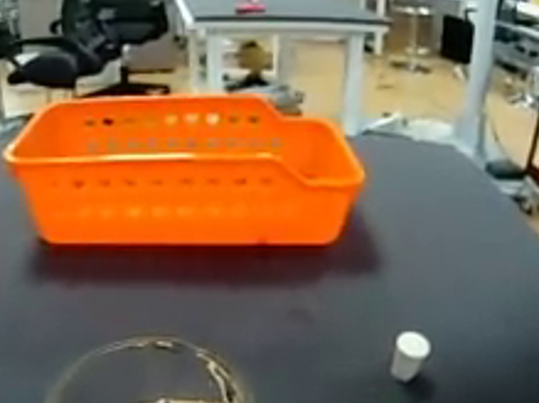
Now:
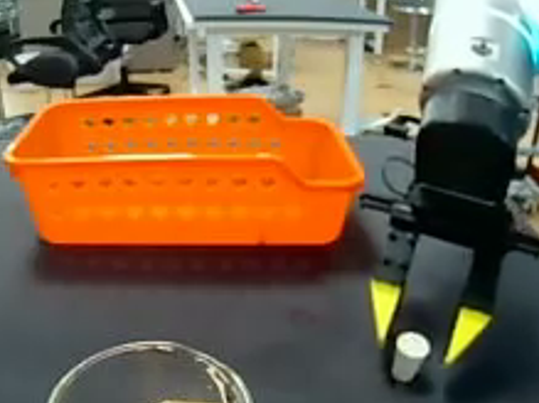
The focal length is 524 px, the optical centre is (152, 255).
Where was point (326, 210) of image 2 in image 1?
[326, 209]
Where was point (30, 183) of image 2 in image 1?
[30, 182]
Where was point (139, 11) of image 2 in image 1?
[139, 11]
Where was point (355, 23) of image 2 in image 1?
[355, 23]
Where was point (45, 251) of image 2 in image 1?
[45, 251]
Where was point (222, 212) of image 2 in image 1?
[222, 212]
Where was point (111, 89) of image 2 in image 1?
[112, 89]
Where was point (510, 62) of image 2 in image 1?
moved
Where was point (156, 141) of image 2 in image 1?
[156, 141]
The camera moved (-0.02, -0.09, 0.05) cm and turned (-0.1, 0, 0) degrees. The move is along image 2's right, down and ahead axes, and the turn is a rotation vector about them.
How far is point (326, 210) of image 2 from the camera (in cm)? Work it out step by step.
Same point in image 1: (326, 209)
Lens distortion: too large to triangulate
Estimated depth ~ 40.6 cm
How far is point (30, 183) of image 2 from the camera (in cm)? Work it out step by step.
Same point in image 1: (30, 182)
Lens distortion: small
With the camera's turn undone = (30, 182) rotated by (0.1, 0, 0) degrees = (30, 181)
Disparity in y = 181 - 183 = -2 px, too small to triangulate
Estimated depth ~ 41.3 cm
